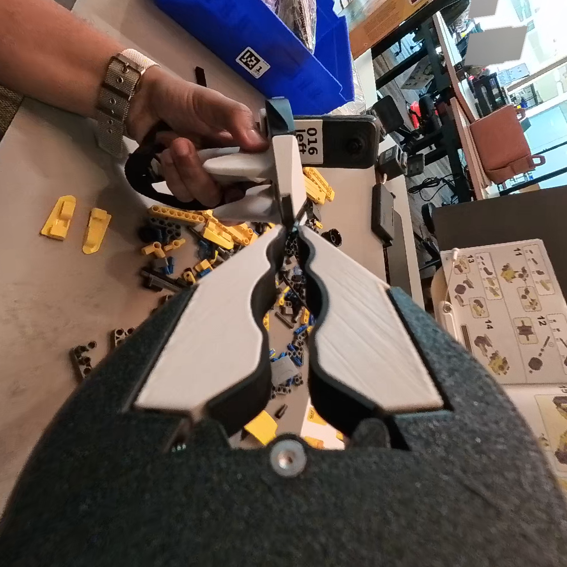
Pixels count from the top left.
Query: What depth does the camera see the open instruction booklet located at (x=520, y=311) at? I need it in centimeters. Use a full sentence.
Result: The open instruction booklet located at (x=520, y=311) sits 39.3 cm from the camera.
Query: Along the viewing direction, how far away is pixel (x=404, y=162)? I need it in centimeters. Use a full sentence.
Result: Relative to the camera, pixel (x=404, y=162) sits at a depth of 72.3 cm.
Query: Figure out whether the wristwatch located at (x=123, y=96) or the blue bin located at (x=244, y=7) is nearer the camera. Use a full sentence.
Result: Between the blue bin located at (x=244, y=7) and the wristwatch located at (x=123, y=96), the one more in the foreground is the wristwatch.
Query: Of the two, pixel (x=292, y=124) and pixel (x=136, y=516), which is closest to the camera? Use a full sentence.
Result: Of pixel (x=292, y=124) and pixel (x=136, y=516), the shallower in depth is pixel (x=136, y=516).
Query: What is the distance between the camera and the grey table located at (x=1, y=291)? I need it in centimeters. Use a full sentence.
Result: Measured from the camera, the grey table located at (x=1, y=291) is 21.7 cm away.
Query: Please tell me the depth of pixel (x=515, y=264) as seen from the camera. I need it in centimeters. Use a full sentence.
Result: Pixel (x=515, y=264) lies at roughly 41.2 cm from the camera.
